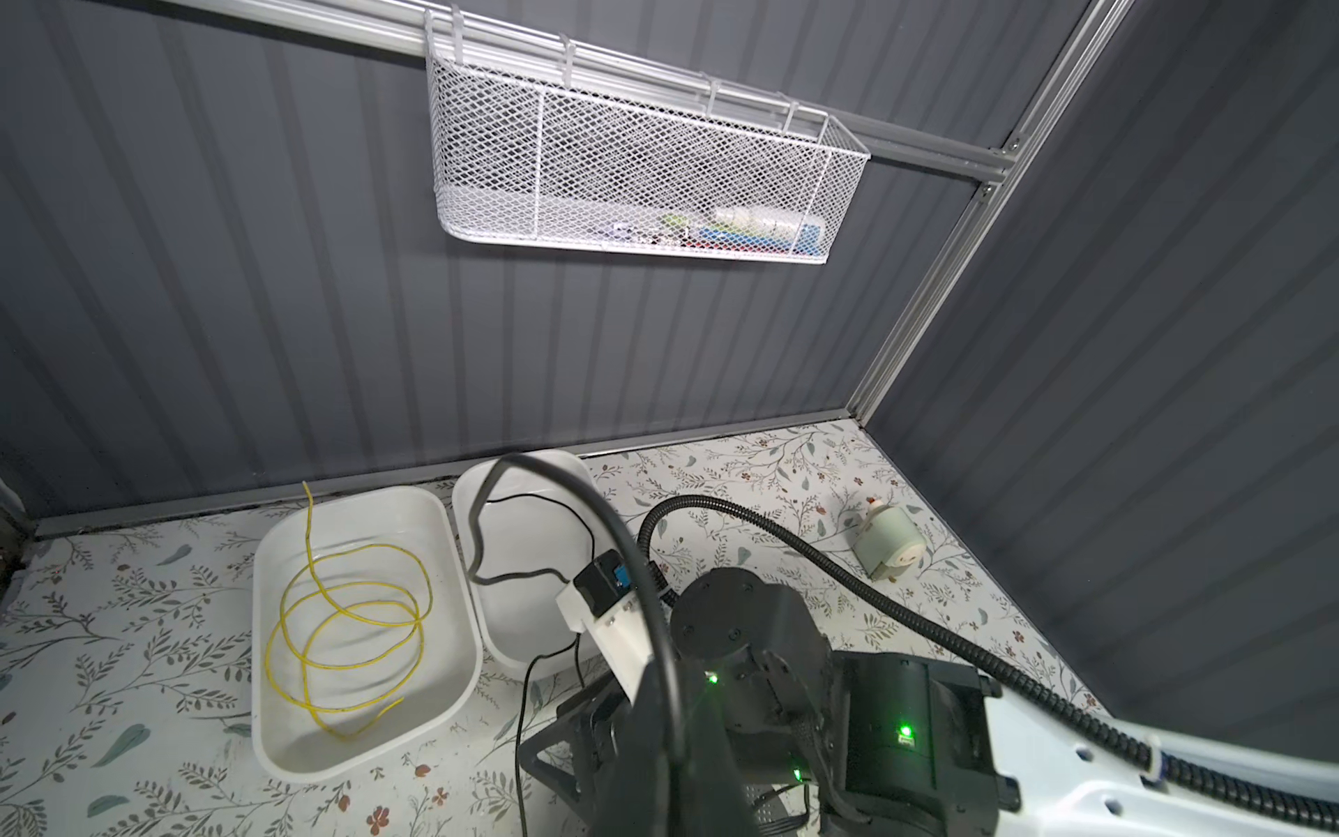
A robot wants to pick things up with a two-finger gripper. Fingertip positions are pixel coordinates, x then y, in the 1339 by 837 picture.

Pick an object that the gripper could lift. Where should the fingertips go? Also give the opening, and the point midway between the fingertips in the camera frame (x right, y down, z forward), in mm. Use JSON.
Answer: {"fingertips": [[230, 649], [307, 614]], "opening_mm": 55, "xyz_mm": [-360, 178, 422]}

